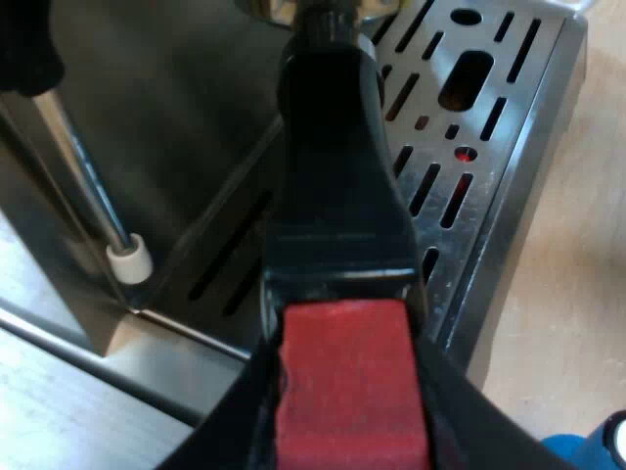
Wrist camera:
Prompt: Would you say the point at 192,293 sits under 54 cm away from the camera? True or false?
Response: true

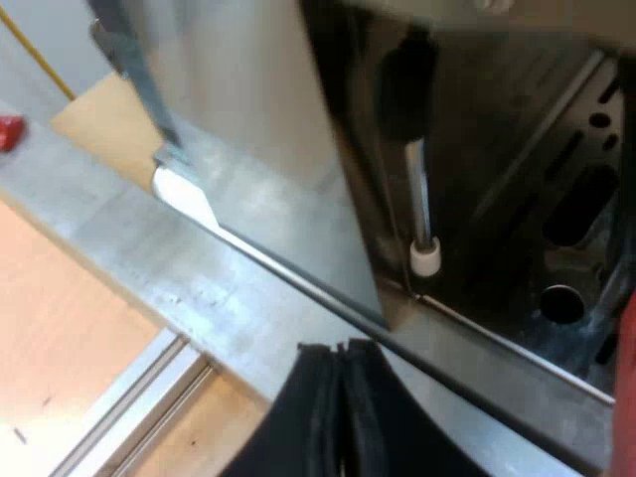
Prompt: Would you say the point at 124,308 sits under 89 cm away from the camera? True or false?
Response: true

